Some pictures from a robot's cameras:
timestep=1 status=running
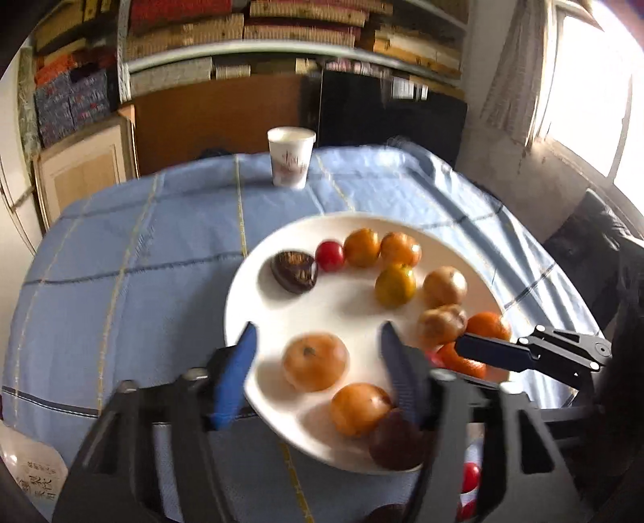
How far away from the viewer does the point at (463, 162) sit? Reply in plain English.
Depth: 137.6 centimeters.
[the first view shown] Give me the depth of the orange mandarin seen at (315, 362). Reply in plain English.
Somewhere near 14.6 centimeters.
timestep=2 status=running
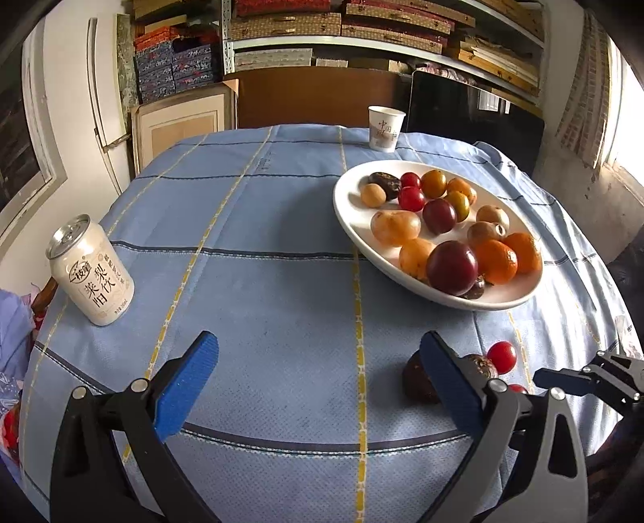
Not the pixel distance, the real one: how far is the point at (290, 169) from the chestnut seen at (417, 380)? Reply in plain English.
Estimated: 33.6 centimeters.
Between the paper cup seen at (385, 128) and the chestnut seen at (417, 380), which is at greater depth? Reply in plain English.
The paper cup.
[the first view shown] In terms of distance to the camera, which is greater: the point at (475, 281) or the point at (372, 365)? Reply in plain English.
The point at (475, 281), it's more distant.
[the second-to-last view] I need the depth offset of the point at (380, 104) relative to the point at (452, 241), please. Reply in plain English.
The point at (380, 104) is 68.1 centimeters farther back.
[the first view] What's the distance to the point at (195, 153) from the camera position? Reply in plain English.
Somewhere near 94.6 centimeters.
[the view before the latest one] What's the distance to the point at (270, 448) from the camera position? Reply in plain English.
I'd say 13.6 centimeters.
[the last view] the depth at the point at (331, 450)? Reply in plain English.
I'd say 12.1 centimeters.
